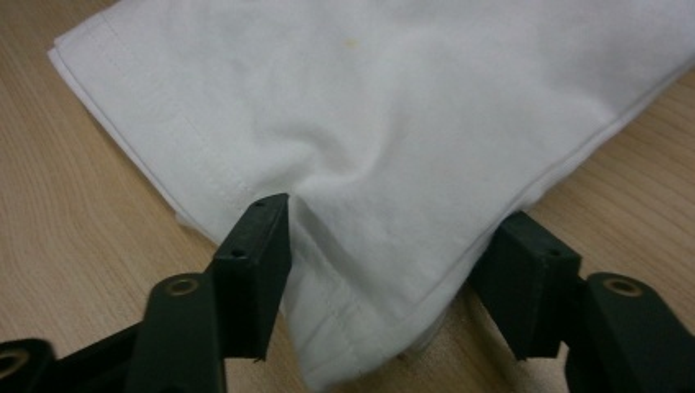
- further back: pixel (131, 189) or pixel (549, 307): pixel (131, 189)
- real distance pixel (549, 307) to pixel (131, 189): 13.4 cm
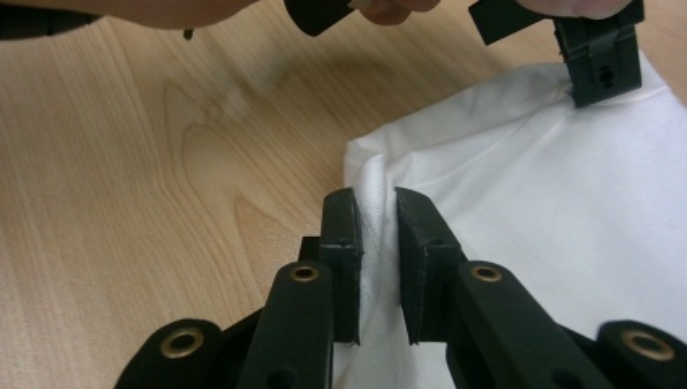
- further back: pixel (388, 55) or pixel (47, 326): pixel (388, 55)
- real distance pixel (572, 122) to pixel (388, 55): 9.6 cm
